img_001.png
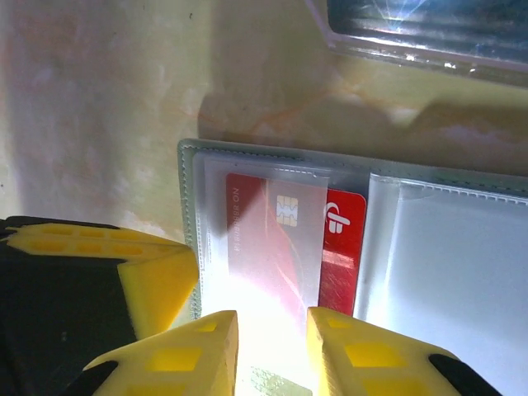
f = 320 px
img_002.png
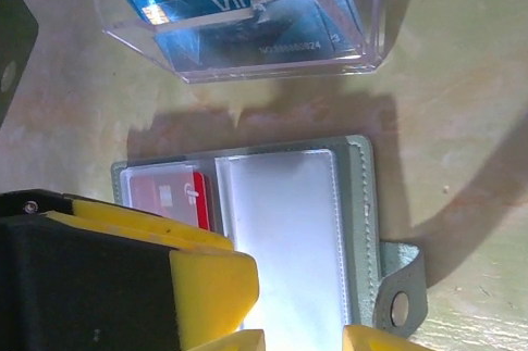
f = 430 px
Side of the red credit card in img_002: left.
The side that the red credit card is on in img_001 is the right.
